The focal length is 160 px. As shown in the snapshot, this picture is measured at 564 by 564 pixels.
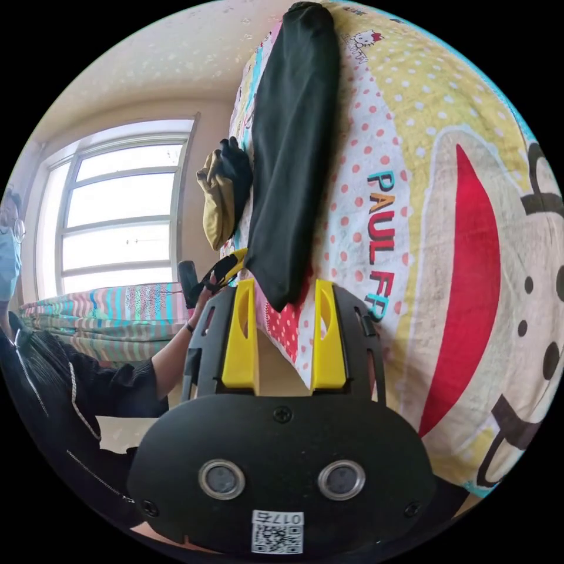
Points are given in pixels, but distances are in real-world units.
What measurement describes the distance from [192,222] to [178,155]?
0.852 meters

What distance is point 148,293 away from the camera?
101.5 cm

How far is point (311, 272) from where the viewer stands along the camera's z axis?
7.54 inches

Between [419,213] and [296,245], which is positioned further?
[296,245]

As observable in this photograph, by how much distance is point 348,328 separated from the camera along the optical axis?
8.1 cm

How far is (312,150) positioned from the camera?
13.9cm

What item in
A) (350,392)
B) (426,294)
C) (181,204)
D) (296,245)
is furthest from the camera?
(181,204)

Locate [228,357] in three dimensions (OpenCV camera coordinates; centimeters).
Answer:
(-2.4, 3.2, 6.9)

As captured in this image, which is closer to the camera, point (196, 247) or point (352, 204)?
point (352, 204)

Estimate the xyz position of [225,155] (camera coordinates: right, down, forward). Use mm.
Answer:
(-152, -362, 350)

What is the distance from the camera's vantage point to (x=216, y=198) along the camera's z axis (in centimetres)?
41.5

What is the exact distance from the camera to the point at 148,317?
99.5cm

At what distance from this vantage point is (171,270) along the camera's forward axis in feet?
4.019

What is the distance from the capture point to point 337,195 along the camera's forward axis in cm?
14.5

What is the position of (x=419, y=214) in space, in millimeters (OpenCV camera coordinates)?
(92, -49, 78)

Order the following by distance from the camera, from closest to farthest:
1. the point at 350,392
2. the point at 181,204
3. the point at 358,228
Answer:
the point at 350,392, the point at 358,228, the point at 181,204

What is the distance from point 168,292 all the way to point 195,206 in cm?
71.0

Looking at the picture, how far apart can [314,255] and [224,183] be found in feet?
1.224

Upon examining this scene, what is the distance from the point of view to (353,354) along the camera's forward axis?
2.72 inches

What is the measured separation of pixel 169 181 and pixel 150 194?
218 millimetres

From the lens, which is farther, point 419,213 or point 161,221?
point 161,221

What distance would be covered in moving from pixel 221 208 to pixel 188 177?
1.059m

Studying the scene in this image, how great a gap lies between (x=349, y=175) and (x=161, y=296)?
1.352 m
